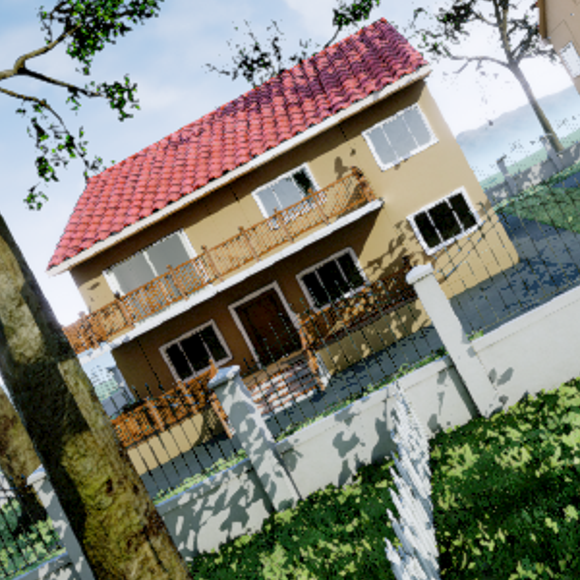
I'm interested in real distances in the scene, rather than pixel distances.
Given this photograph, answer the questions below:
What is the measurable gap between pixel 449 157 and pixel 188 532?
42.1 ft

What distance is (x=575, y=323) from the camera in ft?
29.3

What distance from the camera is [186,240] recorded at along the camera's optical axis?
20.5m

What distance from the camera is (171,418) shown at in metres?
19.5

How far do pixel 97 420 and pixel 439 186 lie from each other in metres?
14.3

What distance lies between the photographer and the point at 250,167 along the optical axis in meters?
19.1

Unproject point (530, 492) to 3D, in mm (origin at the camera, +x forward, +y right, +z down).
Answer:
(6826, 2616, 2116)

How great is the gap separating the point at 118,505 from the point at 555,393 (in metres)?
5.84

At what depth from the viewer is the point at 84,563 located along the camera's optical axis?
425 inches

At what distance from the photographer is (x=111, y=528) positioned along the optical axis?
6.64m

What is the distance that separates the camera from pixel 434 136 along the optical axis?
60.6ft

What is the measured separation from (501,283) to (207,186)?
368 inches

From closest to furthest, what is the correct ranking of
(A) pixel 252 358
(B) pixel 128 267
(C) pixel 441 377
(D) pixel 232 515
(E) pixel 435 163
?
1. (C) pixel 441 377
2. (D) pixel 232 515
3. (E) pixel 435 163
4. (A) pixel 252 358
5. (B) pixel 128 267

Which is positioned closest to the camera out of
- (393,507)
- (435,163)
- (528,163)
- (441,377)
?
(393,507)

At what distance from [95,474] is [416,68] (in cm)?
1525

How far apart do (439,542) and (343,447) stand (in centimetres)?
306

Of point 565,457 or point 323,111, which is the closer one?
point 565,457

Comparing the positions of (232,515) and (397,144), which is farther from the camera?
(397,144)

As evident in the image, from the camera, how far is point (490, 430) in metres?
8.71

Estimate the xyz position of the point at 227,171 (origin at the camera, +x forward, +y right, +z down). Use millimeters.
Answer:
(19401, -1900, -3822)

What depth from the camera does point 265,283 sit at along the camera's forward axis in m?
20.3

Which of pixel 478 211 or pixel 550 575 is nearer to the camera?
pixel 550 575

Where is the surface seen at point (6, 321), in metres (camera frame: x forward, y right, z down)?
(6.69, -2.74, 0.23)
